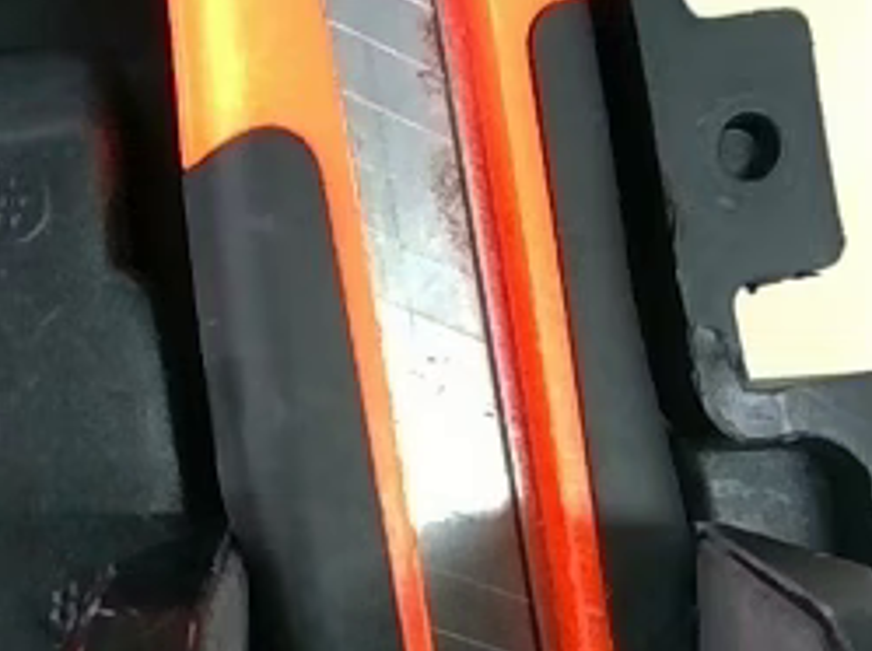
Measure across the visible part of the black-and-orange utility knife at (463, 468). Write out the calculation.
Physical size ≈ 3.3 cm
Edges: (226, 493), (668, 448)
Apparent size = sqrt((668 - 226)^2 + (493 - 448)^2) = 444 px
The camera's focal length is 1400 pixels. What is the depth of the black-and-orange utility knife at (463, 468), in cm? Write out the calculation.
Depth = focal length * physical size / apparent size = 1400 * 3.3 / 444 = 10.4 cm
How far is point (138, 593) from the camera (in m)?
0.095
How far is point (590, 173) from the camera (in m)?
0.101
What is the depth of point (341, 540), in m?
0.101
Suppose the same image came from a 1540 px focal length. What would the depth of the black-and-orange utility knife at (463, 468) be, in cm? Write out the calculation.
Depth = focal length * physical size / apparent size = 1540 * 3.3 / 444 = 11.4 cm
